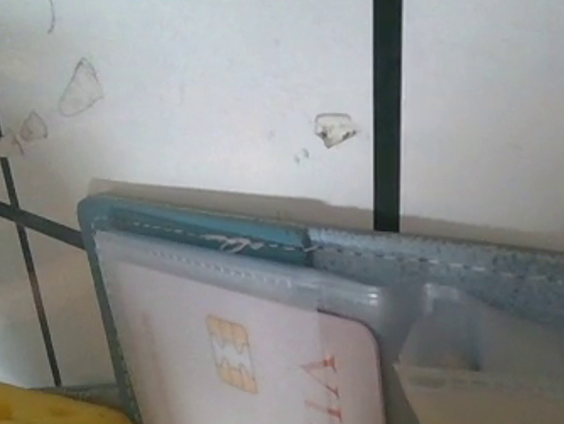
<question>Guess how far the point at (360, 68) is from the lens.</question>
<answer>0.079 meters.</answer>
<question>So how far is the point at (350, 191) from the point at (196, 86)?</question>
<answer>0.030 meters.</answer>
<question>Depth estimate for the point at (196, 86), please.</question>
<answer>0.101 meters.</answer>
<question>Checking: how far is the point at (173, 115) from my camera right now?</question>
<answer>0.106 meters.</answer>
<question>Using depth, how far is the point at (466, 139) from the point at (360, 68)?</question>
<answer>0.016 meters.</answer>
<question>How far does the point at (350, 191) lie from the point of view of this shot?</question>
<answer>0.085 meters.</answer>
<question>distance from the point at (173, 115) to the point at (365, 198)?</question>
<answer>0.037 meters.</answer>
<question>0.1 meters: is the point at (392, 401) farther than that from the camera?</question>
<answer>No.</answer>
